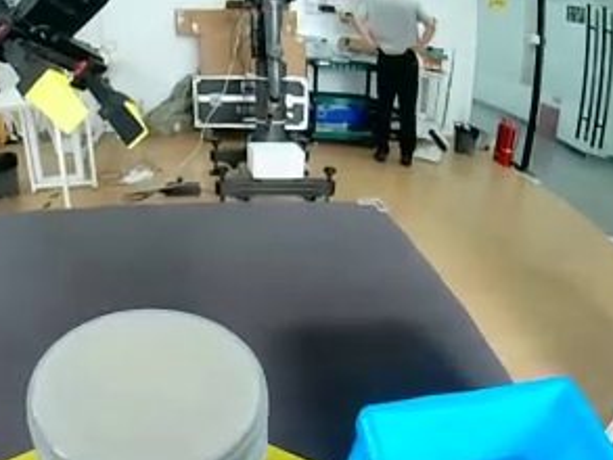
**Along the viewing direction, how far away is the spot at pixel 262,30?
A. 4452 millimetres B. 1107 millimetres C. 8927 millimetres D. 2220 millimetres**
D. 2220 millimetres

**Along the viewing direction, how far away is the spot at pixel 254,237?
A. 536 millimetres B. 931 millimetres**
A. 536 millimetres

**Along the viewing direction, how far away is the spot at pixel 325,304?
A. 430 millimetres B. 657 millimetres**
A. 430 millimetres

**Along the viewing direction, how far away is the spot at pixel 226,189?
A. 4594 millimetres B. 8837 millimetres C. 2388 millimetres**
C. 2388 millimetres

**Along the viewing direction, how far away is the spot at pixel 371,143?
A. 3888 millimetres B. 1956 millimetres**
A. 3888 millimetres

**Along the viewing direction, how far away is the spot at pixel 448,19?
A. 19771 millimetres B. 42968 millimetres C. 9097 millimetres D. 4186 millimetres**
D. 4186 millimetres

